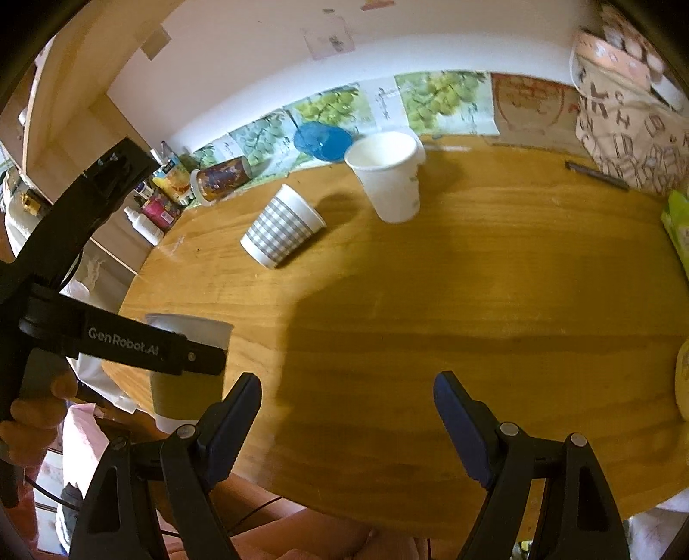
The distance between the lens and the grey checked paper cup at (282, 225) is 0.274 meters.
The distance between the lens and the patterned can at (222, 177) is 0.438 meters.
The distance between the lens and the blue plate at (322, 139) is 0.360 meters.
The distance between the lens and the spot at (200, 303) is 0.348 meters.
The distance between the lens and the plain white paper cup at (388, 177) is 0.226 meters.
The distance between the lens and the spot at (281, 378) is 0.247 meters.
